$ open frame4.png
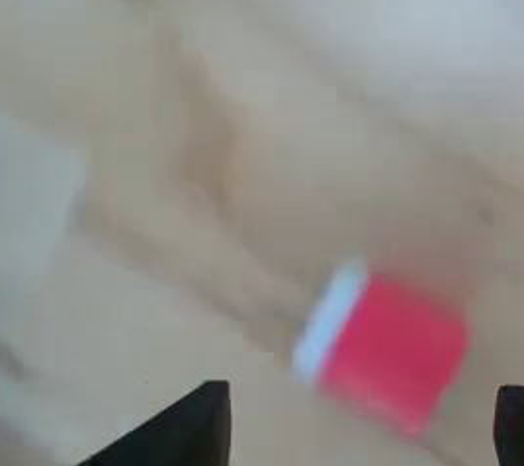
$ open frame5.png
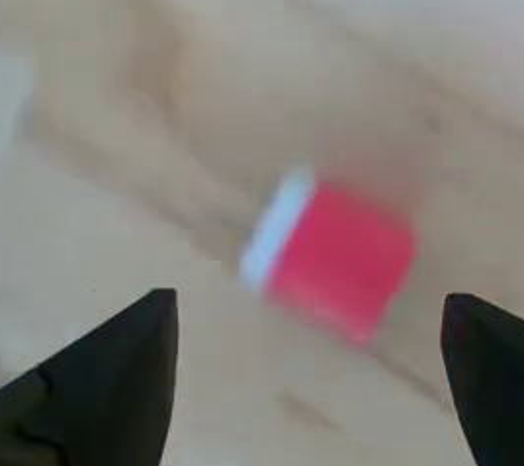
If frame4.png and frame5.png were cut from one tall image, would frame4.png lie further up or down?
Up.
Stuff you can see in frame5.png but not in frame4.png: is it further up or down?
Down.
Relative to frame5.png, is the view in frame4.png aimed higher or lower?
Higher.
